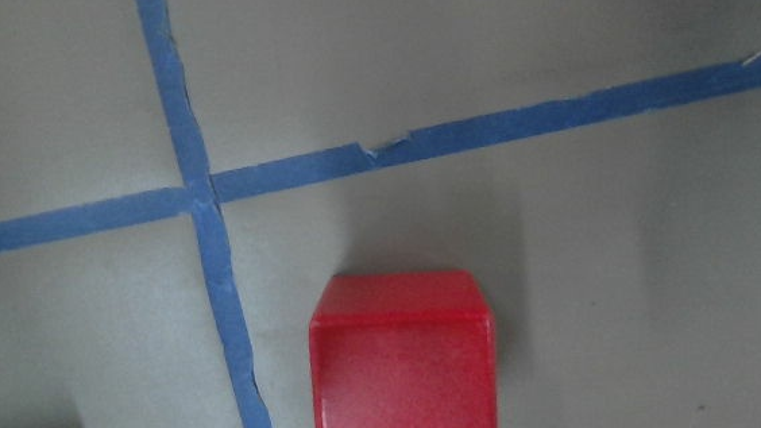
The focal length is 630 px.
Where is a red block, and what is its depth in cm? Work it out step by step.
Pixel: (401, 342)
Opposite edges: (314, 382), (494, 375)
Size in the image = √((494 − 314)² + (382 − 375)²) = 180 px
Actual size ≈ 4.8 cm
Depth = focal length × actual size / size in the image = 630 × 4.8 / 180 = 16.8 cm
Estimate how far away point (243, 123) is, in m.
0.20
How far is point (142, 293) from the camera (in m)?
0.21
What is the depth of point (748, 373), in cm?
21.7
